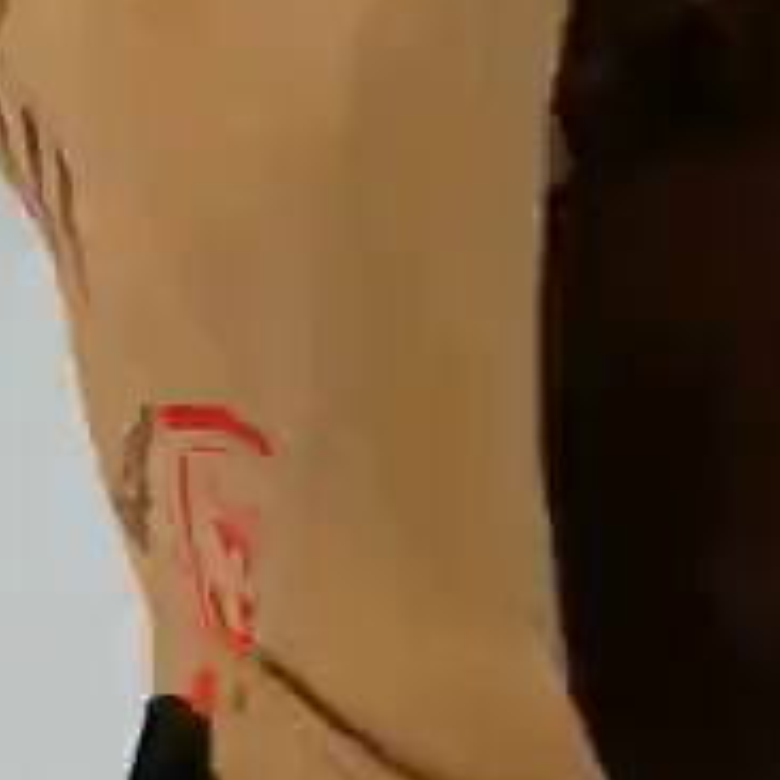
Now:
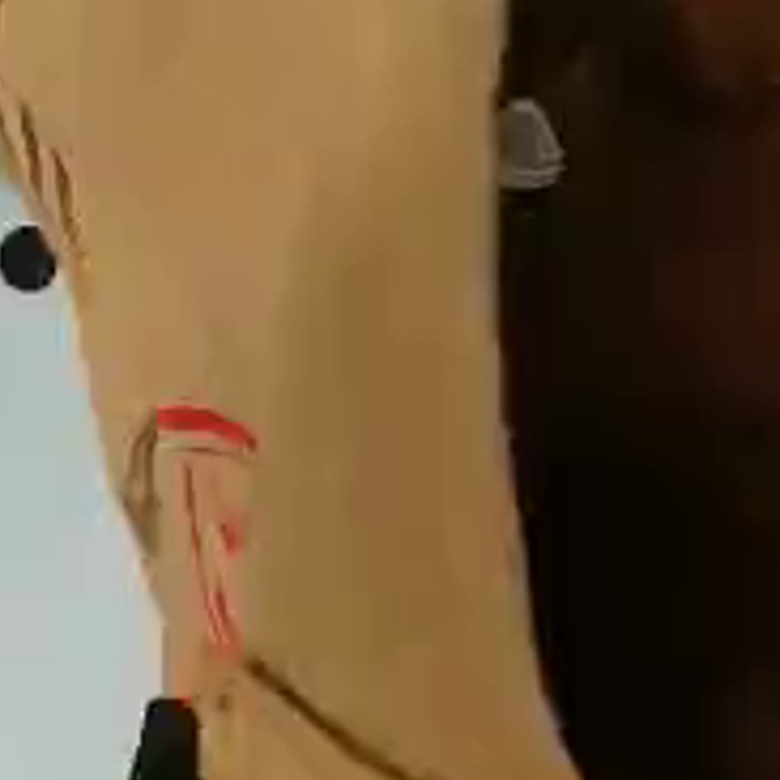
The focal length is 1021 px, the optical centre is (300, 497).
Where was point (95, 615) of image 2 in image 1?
out of view
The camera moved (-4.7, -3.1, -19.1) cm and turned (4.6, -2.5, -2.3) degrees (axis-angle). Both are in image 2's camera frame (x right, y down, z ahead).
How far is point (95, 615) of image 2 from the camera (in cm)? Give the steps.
In image 1: out of view, so can't triangulate
Estimated depth ≈ 115.8 cm
